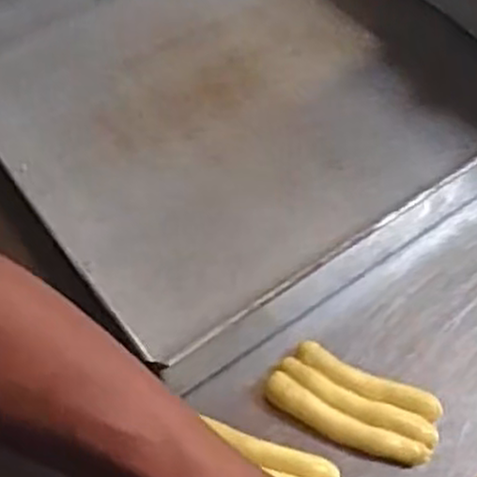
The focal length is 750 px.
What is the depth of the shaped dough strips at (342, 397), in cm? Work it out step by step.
Opposite edges: (271, 370), (437, 444)
True span ~ 10.9 cm
Apparent span = sqrt((437 - 271)**2 + (444 - 370)**2) = 182 px
Depth = focal length * true span / apparent span = 750 * 10.9 / 182 = 44.9 cm
